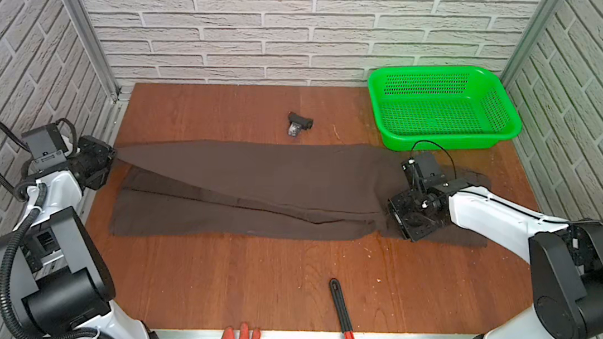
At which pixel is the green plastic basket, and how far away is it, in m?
(461, 107), 1.219 m
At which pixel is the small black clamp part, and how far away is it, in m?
(296, 123), 1.137 m
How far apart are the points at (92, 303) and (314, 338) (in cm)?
51.5
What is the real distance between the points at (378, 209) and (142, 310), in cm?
55.8
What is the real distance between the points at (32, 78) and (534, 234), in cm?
97.4
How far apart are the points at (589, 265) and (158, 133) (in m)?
0.987
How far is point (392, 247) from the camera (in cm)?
92.8
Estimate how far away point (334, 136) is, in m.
1.139
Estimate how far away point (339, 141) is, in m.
1.125
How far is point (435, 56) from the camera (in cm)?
120.3
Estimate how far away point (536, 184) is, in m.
1.103
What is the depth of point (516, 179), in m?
1.059
